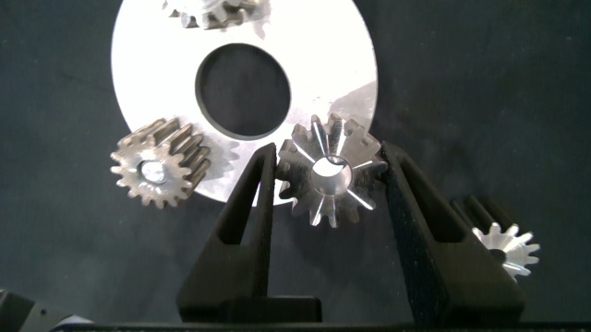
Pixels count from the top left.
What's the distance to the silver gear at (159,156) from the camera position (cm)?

13.8

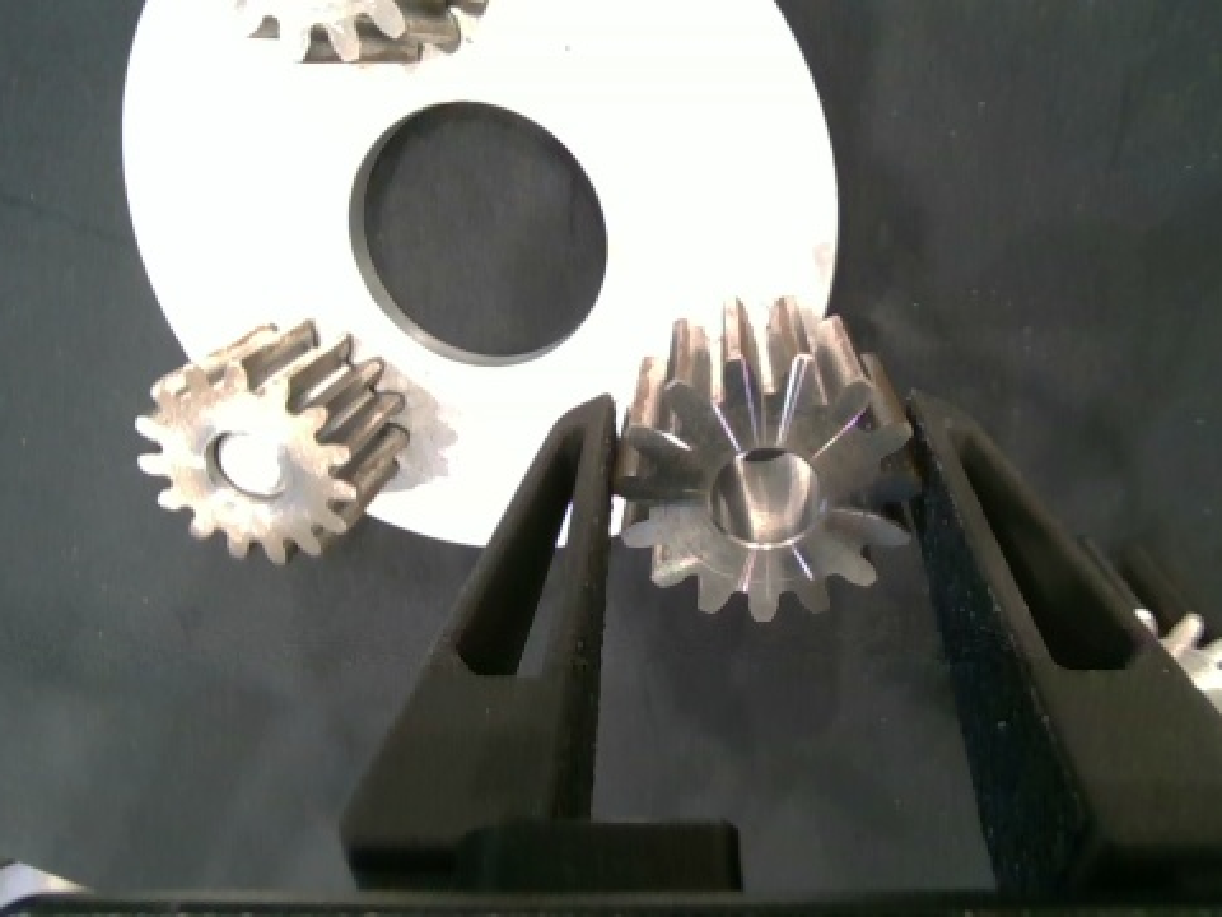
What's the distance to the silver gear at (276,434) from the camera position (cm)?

14.7

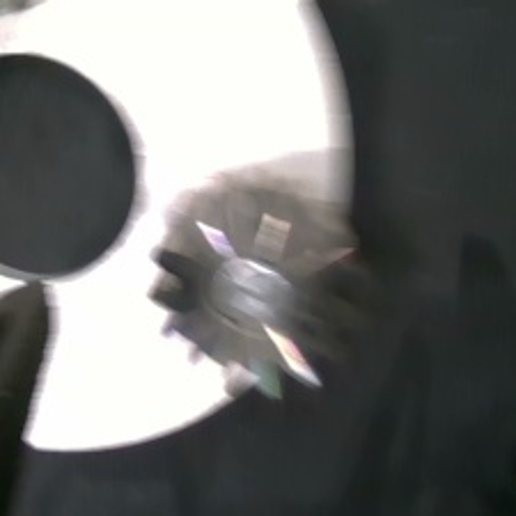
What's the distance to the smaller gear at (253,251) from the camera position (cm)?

14.6

